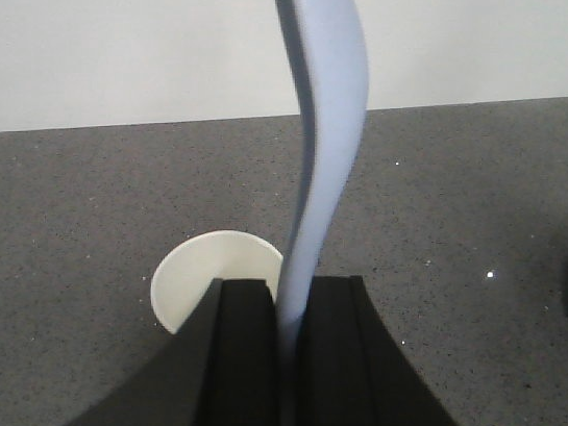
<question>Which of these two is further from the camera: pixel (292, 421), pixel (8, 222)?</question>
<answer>My answer is pixel (8, 222).</answer>
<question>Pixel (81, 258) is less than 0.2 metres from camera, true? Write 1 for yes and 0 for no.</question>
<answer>0</answer>
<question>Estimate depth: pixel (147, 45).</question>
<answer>The depth is 0.588 metres.</answer>
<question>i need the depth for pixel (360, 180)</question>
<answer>Estimated at 0.595 metres.</answer>
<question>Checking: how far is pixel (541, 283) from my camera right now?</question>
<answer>Approximately 0.495 metres.</answer>
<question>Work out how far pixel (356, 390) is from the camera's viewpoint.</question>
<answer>About 0.080 metres from the camera.</answer>
